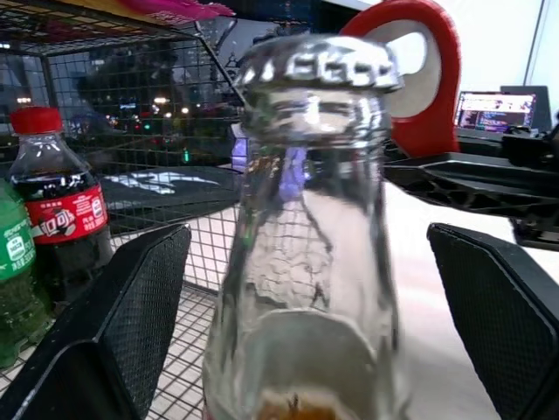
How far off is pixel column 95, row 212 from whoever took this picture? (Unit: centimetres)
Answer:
About 26.5 cm.
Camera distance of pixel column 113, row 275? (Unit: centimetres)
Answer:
It's roughly 6.8 cm from the lens.
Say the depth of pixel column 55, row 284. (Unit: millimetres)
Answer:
Somewhere near 256 mm.
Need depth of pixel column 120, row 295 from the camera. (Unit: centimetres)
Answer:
Depth: 6.2 cm.
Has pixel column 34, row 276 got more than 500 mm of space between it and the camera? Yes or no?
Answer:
No.
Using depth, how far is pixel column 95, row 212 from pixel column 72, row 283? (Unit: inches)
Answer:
It's about 2.3 in.
